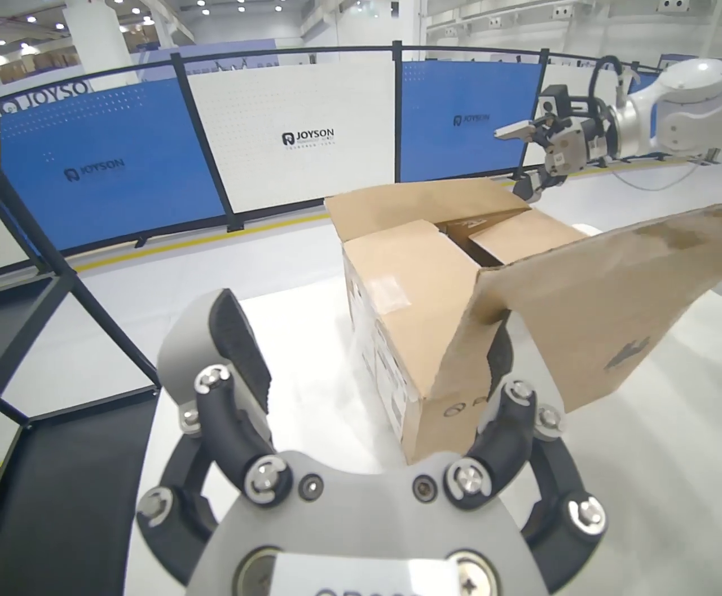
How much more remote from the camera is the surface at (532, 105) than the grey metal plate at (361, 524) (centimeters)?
260.0
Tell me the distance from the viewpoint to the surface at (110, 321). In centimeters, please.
52.5
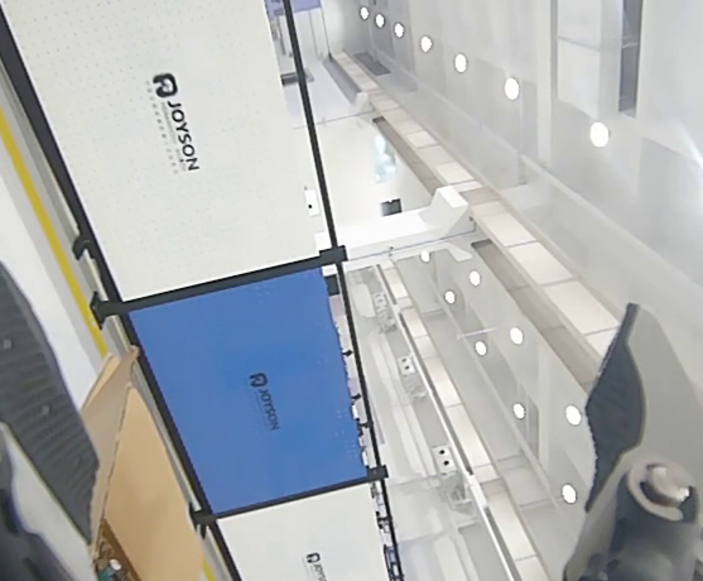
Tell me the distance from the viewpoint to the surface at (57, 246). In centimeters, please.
263.3
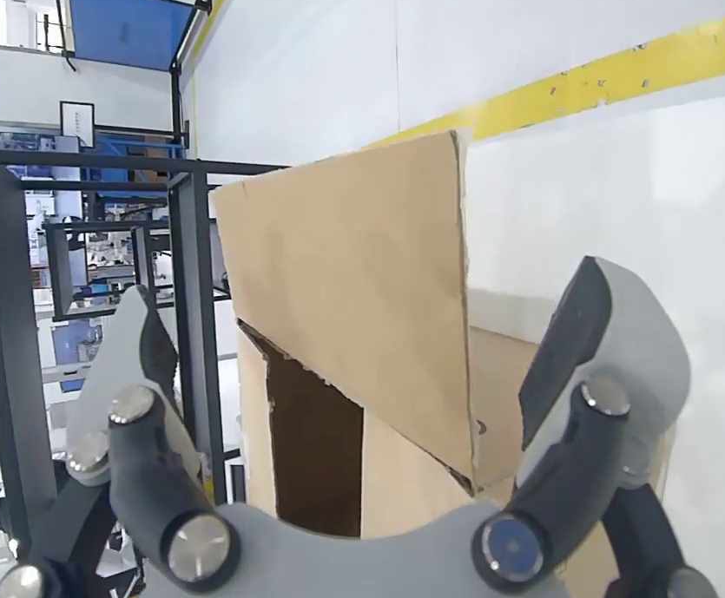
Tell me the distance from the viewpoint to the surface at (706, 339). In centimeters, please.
21.6
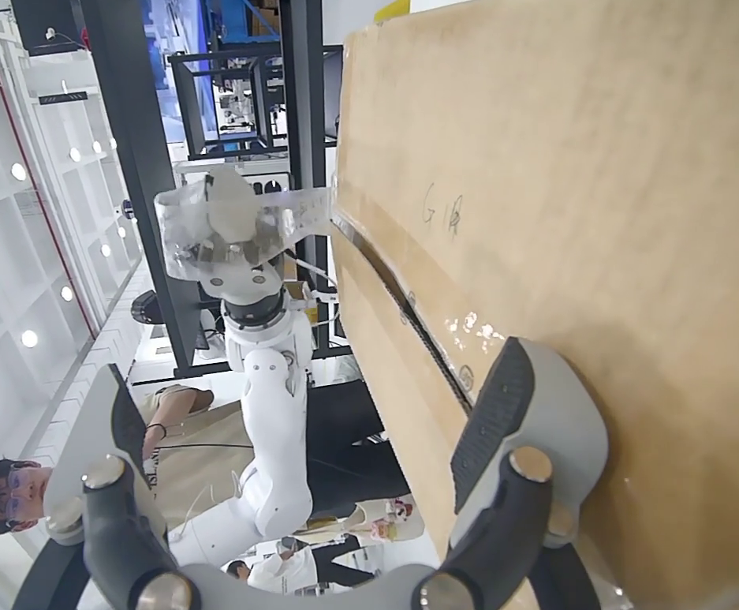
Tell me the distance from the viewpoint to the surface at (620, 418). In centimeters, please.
8.2
